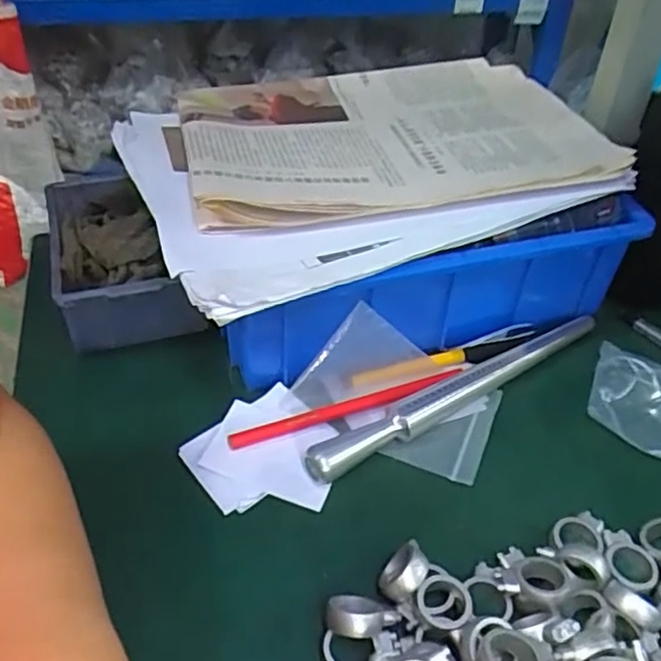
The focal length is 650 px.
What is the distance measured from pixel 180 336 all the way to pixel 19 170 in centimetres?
172.3

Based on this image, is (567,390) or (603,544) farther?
(567,390)

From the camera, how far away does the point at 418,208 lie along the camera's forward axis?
0.40 m

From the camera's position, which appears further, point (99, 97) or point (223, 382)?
point (99, 97)

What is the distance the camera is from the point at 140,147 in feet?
1.59

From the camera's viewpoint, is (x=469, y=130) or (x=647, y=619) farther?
(x=469, y=130)

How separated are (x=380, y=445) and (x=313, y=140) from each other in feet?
0.71

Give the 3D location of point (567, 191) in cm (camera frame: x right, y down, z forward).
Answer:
(14.7, -8.7, 40.6)

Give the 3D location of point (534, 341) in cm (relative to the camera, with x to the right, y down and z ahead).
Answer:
(13.6, 0.7, 43.6)

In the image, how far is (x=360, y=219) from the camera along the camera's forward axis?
398 mm

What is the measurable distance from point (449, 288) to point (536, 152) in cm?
11.0

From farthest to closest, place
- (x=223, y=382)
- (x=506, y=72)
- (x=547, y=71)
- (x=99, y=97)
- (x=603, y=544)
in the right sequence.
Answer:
(x=99, y=97) > (x=547, y=71) > (x=506, y=72) > (x=223, y=382) > (x=603, y=544)

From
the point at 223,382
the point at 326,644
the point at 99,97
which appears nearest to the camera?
the point at 326,644

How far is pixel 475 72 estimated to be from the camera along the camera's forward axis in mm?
524

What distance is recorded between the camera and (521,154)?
0.43 meters

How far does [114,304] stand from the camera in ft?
1.36

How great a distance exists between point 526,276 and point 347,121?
174 mm

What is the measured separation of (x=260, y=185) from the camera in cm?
40.8

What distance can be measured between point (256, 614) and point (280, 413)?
0.395 feet

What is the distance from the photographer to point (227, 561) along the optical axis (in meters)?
0.34

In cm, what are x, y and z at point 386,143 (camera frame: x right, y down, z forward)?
(3.8, -12.9, 44.9)

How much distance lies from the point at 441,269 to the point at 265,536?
181 mm

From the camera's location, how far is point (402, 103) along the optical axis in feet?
1.61
